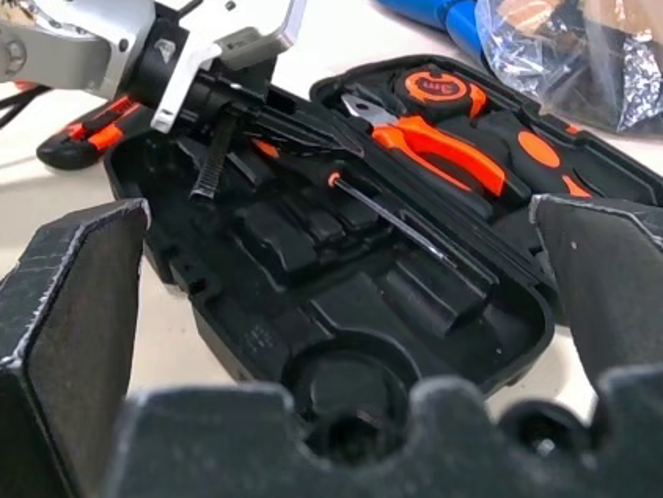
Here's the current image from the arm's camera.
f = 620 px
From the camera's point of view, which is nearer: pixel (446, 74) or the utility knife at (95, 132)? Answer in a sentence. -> Of pixel (446, 74) and the utility knife at (95, 132), the camera is closer to the utility knife at (95, 132).
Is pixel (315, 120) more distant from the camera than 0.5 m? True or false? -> false
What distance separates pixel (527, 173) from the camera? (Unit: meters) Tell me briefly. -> The image puts pixel (527, 173) at a depth of 0.393 m.
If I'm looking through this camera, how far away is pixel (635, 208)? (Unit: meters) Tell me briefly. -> Looking through the camera, pixel (635, 208) is about 0.080 m away.
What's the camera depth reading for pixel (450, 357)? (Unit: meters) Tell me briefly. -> Pixel (450, 357) lies at roughly 0.286 m from the camera.
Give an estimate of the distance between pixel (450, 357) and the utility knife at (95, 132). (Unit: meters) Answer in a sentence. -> Measured in 3D, the distance from pixel (450, 357) to the utility knife at (95, 132) is 0.259 m.
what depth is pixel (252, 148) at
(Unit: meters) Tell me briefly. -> The z-distance from the camera to pixel (252, 148) is 0.366 m.
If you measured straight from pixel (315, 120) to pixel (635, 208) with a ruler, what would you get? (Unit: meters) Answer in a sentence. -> Measured point to point, pixel (315, 120) and pixel (635, 208) are 0.291 m apart.
